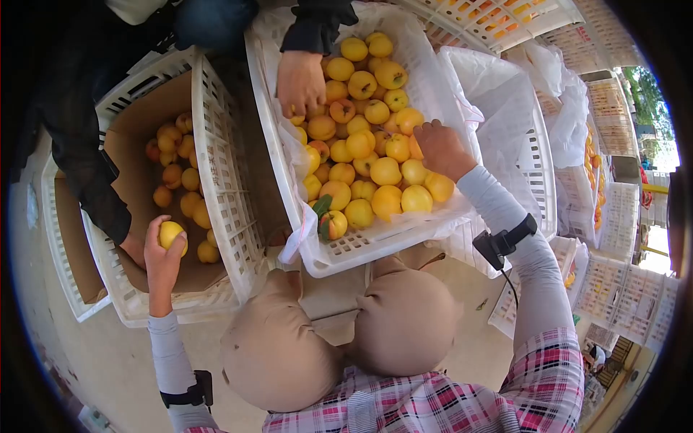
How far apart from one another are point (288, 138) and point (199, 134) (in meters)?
0.17

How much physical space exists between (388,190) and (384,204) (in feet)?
0.11

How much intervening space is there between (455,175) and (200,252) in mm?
607

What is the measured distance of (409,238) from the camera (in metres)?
0.36

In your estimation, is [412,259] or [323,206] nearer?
[323,206]

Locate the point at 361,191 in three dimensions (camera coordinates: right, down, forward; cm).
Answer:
(3.2, -7.0, 49.2)

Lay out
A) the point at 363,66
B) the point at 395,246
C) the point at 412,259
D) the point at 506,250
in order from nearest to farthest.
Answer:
the point at 506,250, the point at 395,246, the point at 363,66, the point at 412,259

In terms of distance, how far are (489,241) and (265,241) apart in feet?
1.73

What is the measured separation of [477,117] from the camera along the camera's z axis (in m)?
0.33

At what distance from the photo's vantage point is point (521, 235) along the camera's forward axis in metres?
0.24

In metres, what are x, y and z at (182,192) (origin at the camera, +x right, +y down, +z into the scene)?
(-0.439, -0.080, 0.467)

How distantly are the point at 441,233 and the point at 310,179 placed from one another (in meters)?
0.29

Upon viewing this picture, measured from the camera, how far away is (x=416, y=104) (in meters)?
0.44

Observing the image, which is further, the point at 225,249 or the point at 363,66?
the point at 363,66

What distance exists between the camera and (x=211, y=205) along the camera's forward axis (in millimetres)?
273

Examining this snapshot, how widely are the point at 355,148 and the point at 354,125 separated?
76 mm

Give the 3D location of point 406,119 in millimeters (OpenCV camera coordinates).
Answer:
(127, -223, 431)

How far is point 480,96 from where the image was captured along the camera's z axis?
48.0 centimetres

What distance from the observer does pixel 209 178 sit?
0.881 ft

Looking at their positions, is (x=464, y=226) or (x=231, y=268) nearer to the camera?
(x=231, y=268)

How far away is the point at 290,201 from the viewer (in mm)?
311

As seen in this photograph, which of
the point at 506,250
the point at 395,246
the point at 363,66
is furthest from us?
the point at 363,66

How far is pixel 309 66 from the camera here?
0.25m
